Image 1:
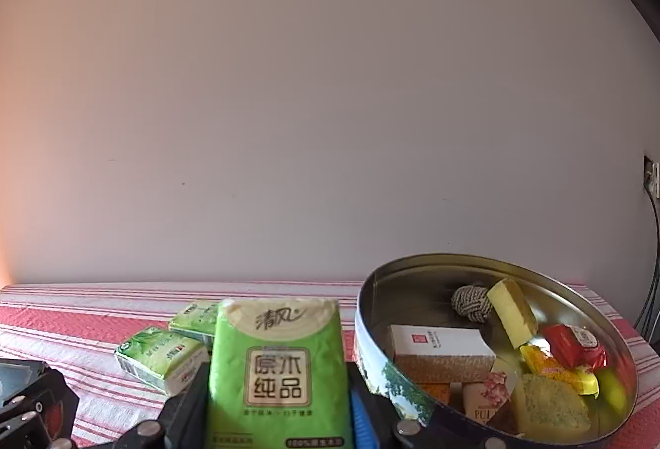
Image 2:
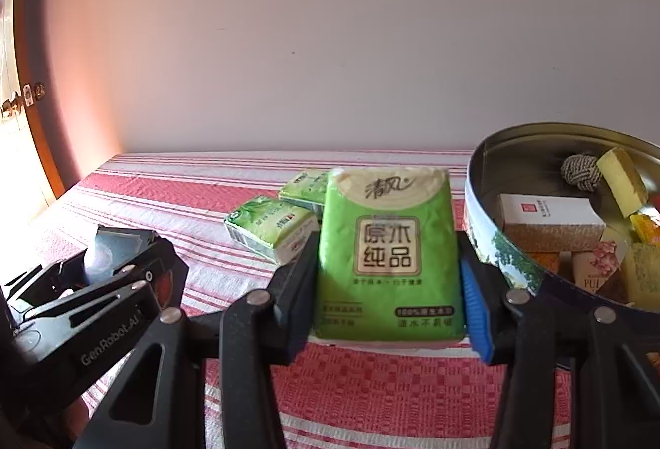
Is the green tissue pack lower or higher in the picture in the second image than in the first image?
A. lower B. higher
B
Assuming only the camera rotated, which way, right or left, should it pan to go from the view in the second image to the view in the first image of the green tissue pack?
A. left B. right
B
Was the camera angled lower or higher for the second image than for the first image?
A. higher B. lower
B
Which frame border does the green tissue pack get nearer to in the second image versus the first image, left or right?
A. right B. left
A
